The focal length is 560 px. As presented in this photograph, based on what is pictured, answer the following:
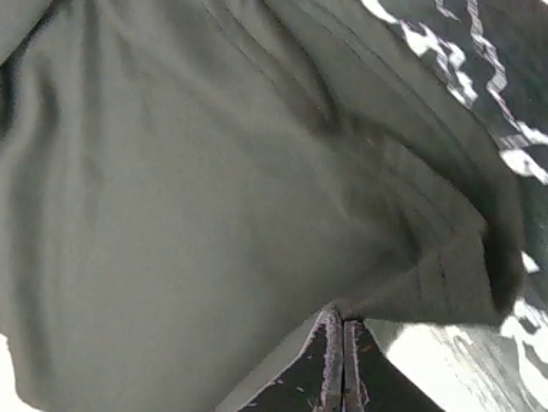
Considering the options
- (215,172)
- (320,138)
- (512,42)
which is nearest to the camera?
(512,42)

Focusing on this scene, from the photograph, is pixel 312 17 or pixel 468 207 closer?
pixel 468 207

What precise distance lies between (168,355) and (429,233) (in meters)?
0.127

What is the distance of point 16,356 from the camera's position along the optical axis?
0.280 m

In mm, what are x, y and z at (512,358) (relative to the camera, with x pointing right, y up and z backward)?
(82, -52, -181)

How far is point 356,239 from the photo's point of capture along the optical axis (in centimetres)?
19.7

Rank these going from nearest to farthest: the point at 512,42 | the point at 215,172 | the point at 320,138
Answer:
the point at 512,42
the point at 320,138
the point at 215,172

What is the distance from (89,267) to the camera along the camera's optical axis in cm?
26.0

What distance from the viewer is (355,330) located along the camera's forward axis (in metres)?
0.126

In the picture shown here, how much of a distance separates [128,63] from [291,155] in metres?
0.083

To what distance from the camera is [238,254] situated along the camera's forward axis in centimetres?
22.5

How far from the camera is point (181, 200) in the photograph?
0.773 ft

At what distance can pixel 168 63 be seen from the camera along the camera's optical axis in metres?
0.231

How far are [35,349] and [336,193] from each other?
0.172 metres

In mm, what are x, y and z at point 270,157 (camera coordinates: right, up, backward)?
(-1, 18, -214)

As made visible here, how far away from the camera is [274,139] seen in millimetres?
208

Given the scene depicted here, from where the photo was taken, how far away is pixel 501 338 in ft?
0.597

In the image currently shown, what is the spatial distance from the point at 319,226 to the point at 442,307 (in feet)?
0.176

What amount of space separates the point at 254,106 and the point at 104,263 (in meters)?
0.103

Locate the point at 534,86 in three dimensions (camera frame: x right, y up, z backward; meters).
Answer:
(0.082, 0.038, -0.171)

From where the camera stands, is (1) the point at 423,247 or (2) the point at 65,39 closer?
(1) the point at 423,247
